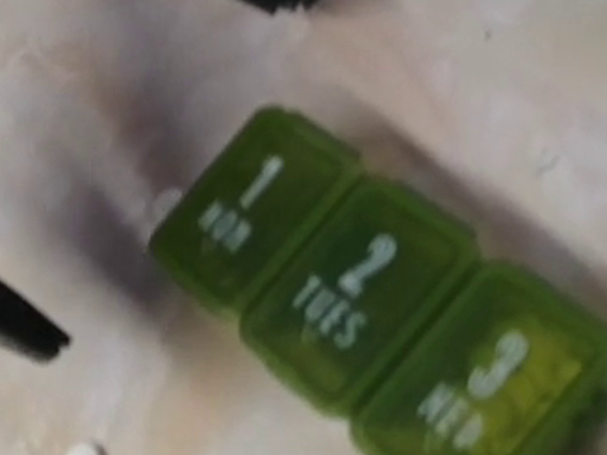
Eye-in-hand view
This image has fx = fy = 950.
Q: Give me the range from the camera to the spot at (x=290, y=444). In inches, please.
A: 7.2 in
Q: The spot at (x=64, y=186) and the spot at (x=442, y=320): which is further from the camera?
A: the spot at (x=64, y=186)
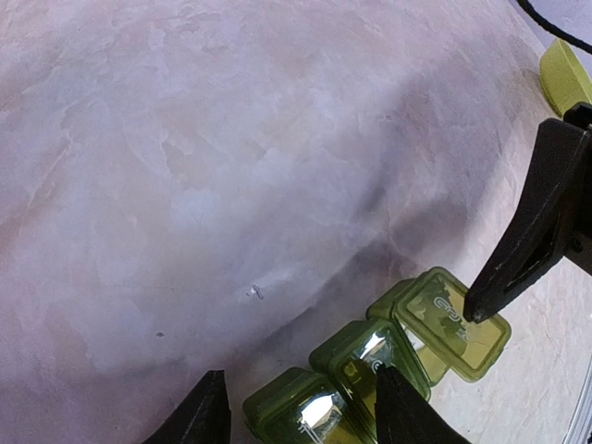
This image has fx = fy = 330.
Q: Give me the range from the camera to the spot at (x=165, y=217). In inches, please.
A: 4.2 in
Q: The spot at (x=73, y=346) and the spot at (x=204, y=180): which is further from the camera?
A: the spot at (x=204, y=180)
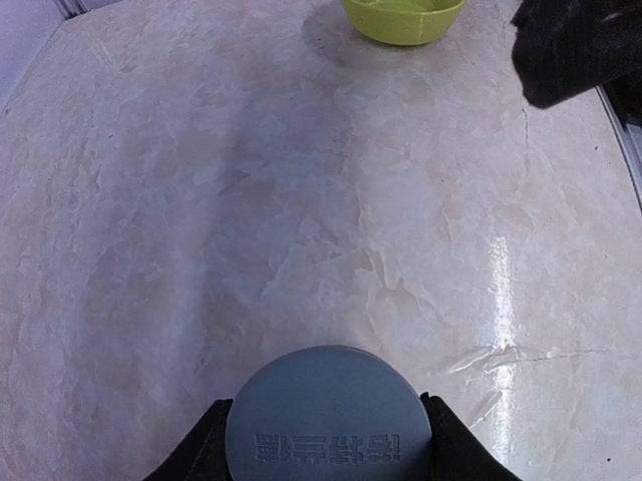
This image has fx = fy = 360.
Q: Give me the range from the camera to the spot at (x=569, y=371). In inches, please.
A: 6.6 in
Q: The spot at (x=269, y=411) and the spot at (x=157, y=193): which is further from the camera?
A: the spot at (x=157, y=193)
